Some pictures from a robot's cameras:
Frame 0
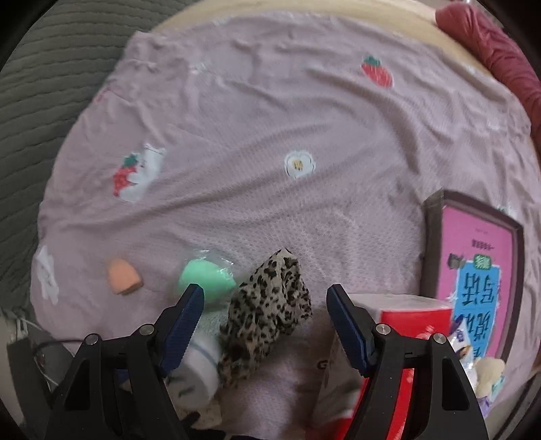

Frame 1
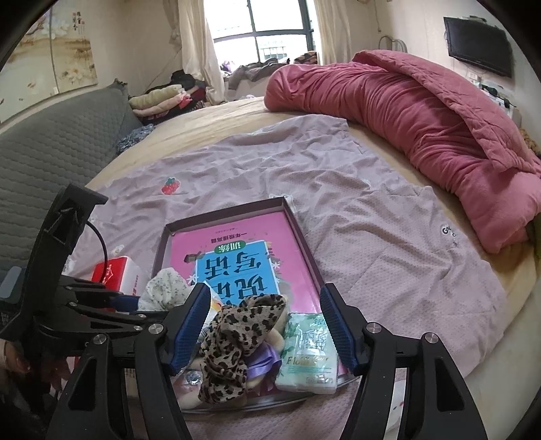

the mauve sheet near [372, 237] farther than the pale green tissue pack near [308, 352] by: 137 mm
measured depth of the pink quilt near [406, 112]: 391 mm
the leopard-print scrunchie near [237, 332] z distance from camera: 131 mm
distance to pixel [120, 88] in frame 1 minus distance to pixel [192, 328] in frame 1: 1119 mm
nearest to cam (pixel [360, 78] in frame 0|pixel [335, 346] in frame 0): Pixel [335, 346] in frame 0
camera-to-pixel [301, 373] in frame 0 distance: 171 mm
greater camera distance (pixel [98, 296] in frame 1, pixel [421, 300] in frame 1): Pixel [421, 300] in frame 1
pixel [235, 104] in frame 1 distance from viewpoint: 1358 mm
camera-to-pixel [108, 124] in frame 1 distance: 1042 mm
